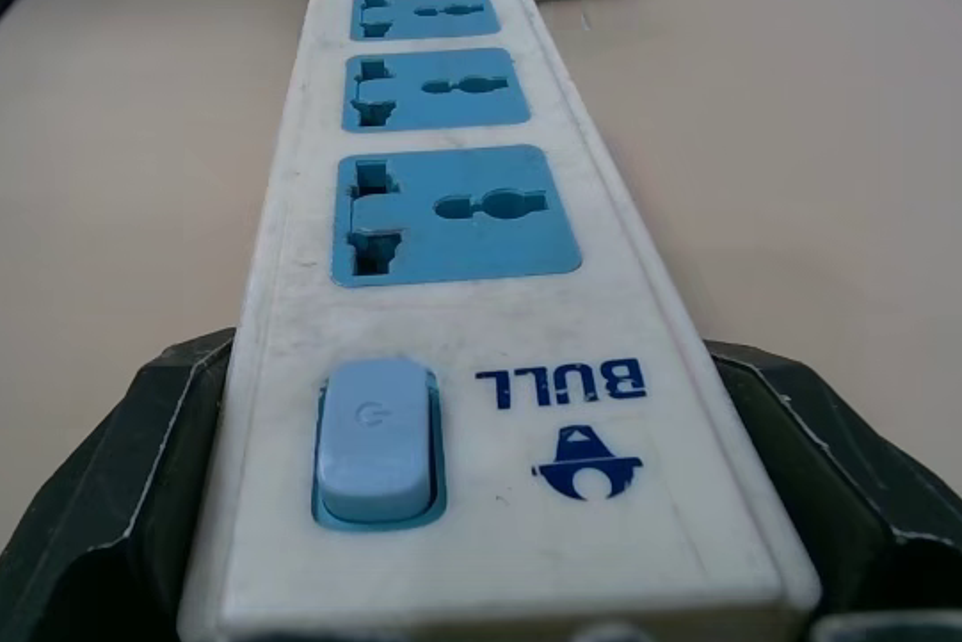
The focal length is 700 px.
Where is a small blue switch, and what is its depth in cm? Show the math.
Position in the image: (372, 456)
Edges: (319, 441), (429, 441)
Size in the image = 429 − 319 = 110 px
True size ≈ 1.1 cm
Depth = focal length × true size ÷ size in the image = 700 × 1.1 ÷ 110 = 7.0 cm
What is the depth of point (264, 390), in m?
0.076
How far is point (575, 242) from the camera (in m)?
0.092
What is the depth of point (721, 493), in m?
0.063
